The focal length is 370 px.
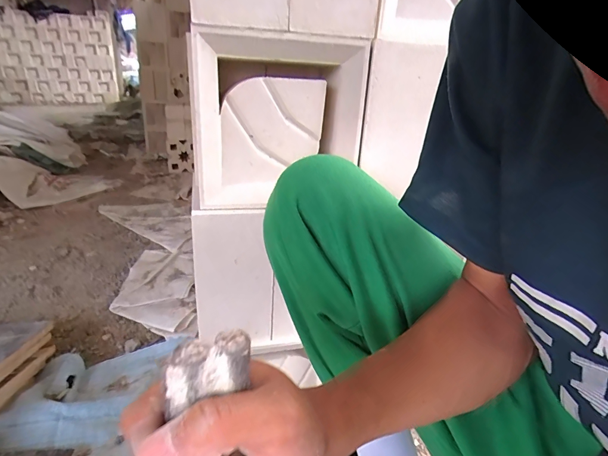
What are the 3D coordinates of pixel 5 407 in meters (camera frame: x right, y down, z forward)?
(-0.492, 0.295, 0.607)

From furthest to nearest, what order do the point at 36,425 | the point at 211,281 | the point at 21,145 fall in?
the point at 21,145 → the point at 36,425 → the point at 211,281

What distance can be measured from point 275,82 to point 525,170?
311mm

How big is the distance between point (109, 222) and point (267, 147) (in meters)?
1.185

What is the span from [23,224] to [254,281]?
1225 millimetres

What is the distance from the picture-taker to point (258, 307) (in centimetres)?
51.1

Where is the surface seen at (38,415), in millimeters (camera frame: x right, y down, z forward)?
(-435, 306, 604)

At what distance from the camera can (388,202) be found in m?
0.374

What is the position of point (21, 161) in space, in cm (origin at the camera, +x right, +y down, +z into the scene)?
(-122.1, -28.7, 159.5)

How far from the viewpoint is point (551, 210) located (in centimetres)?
21.3

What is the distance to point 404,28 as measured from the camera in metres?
0.465

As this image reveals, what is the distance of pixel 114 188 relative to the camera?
1765 millimetres

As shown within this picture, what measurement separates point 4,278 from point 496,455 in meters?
1.196

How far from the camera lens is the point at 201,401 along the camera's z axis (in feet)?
0.506

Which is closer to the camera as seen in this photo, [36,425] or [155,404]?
[155,404]

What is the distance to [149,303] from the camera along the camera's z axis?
3.067 feet

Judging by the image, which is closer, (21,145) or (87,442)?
(87,442)

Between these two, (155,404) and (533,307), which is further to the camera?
(533,307)

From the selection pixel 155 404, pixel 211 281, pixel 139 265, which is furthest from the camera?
pixel 139 265

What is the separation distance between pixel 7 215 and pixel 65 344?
2.682ft

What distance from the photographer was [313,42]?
1.372 feet

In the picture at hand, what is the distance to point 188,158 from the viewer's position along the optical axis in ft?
7.536

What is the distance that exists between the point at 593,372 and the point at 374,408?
0.443ft
